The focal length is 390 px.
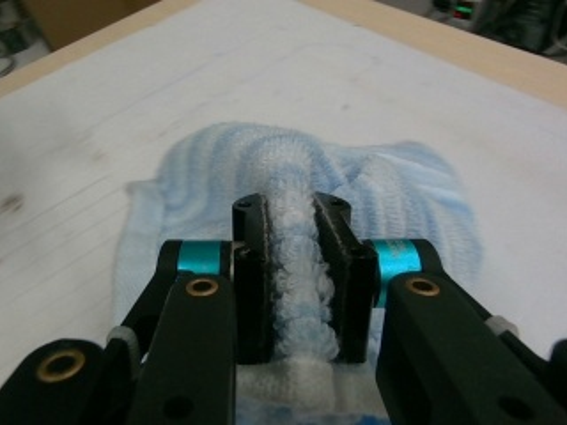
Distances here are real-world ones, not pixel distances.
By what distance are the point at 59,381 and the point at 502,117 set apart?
0.961ft

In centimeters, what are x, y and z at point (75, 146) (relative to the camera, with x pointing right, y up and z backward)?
(-17.5, 5.6, -30.8)

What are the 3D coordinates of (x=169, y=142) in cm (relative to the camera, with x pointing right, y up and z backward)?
(-9.0, 5.5, -29.4)

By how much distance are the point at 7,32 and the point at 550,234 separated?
1.984m

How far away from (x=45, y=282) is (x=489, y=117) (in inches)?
12.09

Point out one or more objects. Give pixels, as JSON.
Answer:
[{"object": "towel", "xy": [413, 208]}]

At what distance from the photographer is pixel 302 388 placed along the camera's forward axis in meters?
0.082

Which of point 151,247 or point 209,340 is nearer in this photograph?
point 209,340

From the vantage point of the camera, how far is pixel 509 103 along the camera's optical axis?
277 mm

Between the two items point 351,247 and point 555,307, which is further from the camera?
point 555,307

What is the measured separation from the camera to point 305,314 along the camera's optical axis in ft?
0.288

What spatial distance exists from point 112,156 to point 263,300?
25.4 centimetres

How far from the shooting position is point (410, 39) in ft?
1.122

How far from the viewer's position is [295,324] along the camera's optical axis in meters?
0.087

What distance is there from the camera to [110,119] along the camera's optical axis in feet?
1.062

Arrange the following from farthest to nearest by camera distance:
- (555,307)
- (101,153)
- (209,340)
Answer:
(101,153)
(555,307)
(209,340)

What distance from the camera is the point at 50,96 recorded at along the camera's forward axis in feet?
1.192

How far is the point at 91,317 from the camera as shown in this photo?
207 millimetres
